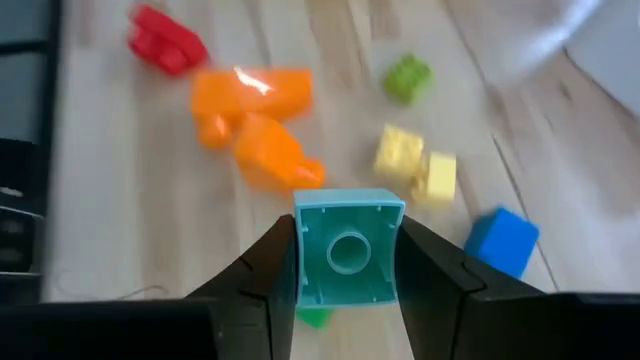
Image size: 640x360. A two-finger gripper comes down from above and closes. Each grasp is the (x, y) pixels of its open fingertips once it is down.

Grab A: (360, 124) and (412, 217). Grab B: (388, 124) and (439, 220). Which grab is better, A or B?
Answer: B

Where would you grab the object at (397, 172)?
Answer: [[392, 192], [434, 145]]

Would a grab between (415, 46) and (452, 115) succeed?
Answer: No

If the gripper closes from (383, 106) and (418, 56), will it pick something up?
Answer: Yes

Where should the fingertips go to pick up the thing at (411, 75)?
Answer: [[371, 87], [438, 82]]

